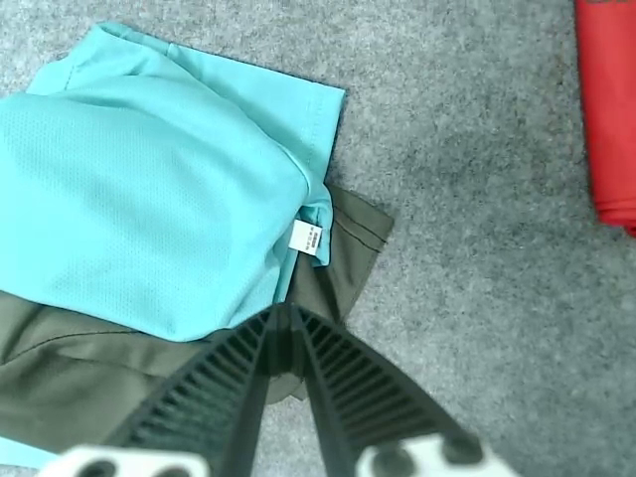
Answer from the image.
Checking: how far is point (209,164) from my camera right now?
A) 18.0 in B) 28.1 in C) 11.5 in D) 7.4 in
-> D) 7.4 in
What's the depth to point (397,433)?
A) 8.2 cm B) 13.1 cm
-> A) 8.2 cm
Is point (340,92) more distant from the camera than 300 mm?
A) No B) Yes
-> A) No
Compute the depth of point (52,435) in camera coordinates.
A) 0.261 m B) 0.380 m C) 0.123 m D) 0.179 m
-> D) 0.179 m
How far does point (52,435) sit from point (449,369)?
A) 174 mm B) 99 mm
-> A) 174 mm
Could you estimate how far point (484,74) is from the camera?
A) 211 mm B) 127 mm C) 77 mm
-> A) 211 mm
